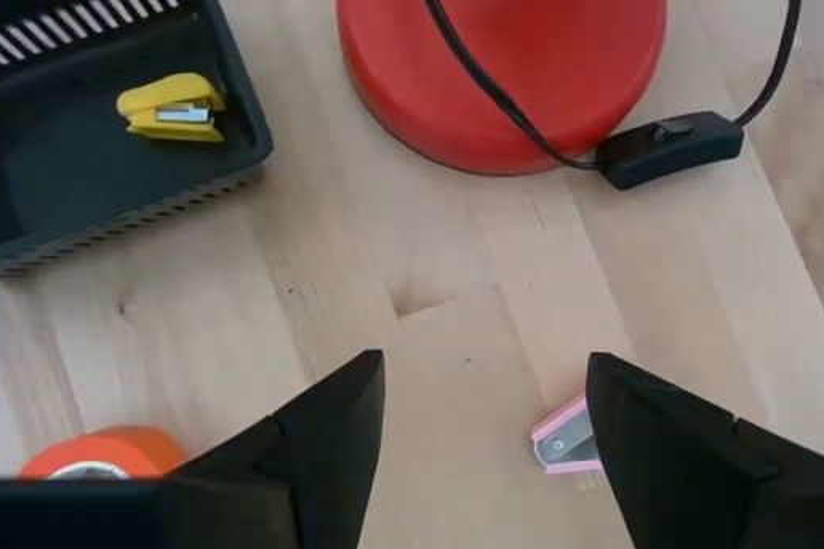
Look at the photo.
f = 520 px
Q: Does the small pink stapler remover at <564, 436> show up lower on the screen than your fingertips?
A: yes
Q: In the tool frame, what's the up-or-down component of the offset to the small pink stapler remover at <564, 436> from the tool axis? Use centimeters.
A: down 8.4
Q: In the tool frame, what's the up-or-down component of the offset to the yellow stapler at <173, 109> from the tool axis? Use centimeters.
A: up 5.0
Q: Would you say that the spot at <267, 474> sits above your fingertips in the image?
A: no
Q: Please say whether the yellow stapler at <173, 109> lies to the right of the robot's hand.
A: no
